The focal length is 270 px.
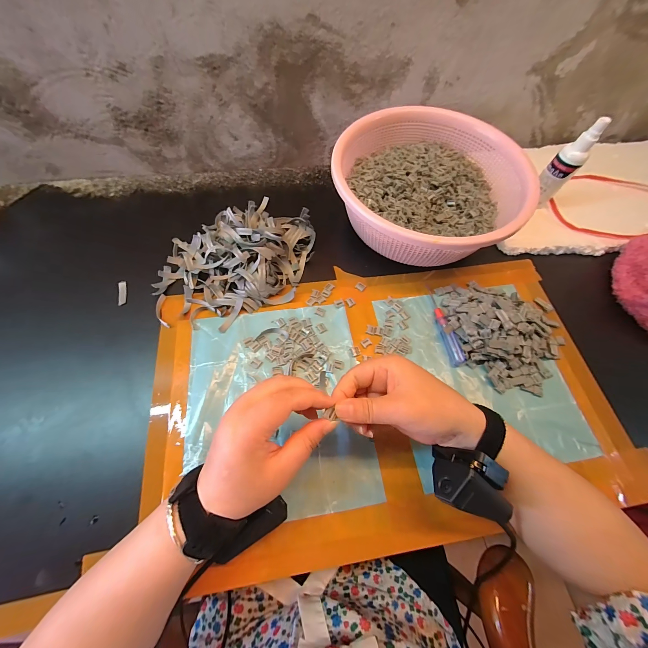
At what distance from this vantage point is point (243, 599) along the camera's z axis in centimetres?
36.6

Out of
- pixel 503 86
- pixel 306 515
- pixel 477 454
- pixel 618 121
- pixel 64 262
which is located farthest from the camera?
pixel 618 121

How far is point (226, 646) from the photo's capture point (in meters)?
0.332

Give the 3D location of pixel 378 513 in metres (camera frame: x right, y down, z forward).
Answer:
(0.058, 0.199, 0.288)

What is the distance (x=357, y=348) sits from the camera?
363 mm

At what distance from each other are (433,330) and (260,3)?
0.459 metres

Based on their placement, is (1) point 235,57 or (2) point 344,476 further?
(1) point 235,57

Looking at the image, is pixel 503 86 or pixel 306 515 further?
pixel 503 86

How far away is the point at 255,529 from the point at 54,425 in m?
0.262

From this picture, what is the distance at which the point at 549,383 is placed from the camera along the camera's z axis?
34.6 centimetres

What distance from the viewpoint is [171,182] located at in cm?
48.4

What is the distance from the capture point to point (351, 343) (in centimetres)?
36.6

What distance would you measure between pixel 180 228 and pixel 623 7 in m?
0.690

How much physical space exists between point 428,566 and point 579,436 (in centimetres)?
33.6

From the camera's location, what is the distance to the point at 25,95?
373mm

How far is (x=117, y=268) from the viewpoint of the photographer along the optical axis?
1.289 feet

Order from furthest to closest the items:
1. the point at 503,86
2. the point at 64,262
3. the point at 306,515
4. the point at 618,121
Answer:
the point at 618,121 > the point at 503,86 > the point at 64,262 > the point at 306,515

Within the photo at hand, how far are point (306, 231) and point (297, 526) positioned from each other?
0.373m

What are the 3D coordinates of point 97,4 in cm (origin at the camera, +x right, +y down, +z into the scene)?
(-25.8, -36.3, 31.2)

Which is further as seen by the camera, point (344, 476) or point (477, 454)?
point (344, 476)

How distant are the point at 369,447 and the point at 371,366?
12.1cm

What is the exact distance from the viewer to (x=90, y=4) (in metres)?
0.310

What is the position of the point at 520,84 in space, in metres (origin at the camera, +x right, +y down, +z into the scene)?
(0.316, -0.385, 0.441)
